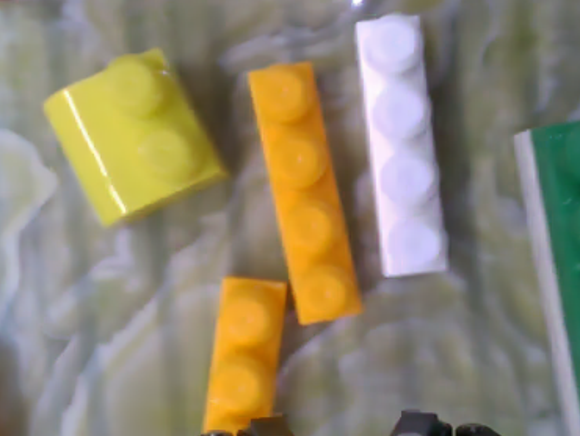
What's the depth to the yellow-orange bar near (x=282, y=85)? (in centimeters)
32.8cm
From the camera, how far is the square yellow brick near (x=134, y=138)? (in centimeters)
31.9cm
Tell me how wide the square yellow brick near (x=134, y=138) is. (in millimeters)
62mm
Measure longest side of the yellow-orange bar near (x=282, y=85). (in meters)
0.121m
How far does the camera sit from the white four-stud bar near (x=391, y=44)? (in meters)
0.331m
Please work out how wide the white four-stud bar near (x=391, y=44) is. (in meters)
0.031m
